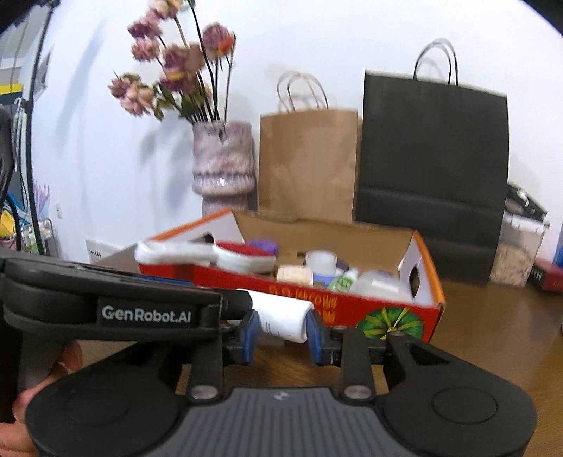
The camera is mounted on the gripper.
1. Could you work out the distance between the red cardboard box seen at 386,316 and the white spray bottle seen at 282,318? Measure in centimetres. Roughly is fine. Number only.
10
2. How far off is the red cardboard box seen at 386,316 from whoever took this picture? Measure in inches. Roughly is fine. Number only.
8
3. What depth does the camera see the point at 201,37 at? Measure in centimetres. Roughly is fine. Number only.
31
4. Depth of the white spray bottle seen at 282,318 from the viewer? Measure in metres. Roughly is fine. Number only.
0.14
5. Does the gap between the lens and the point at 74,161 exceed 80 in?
no
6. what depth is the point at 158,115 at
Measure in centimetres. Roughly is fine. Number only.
43
